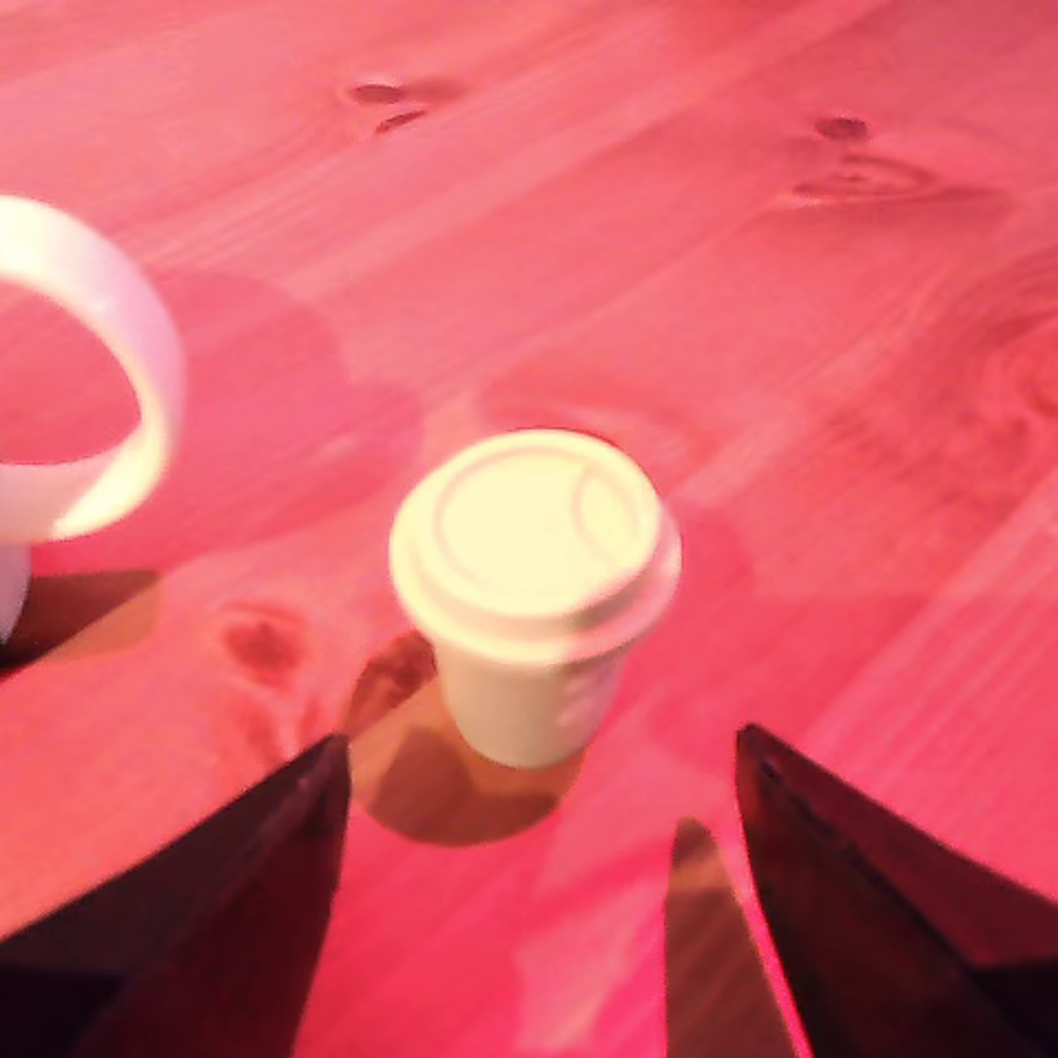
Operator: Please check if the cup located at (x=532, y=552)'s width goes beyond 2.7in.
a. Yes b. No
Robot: b.
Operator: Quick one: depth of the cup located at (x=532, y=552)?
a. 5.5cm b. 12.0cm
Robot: b.
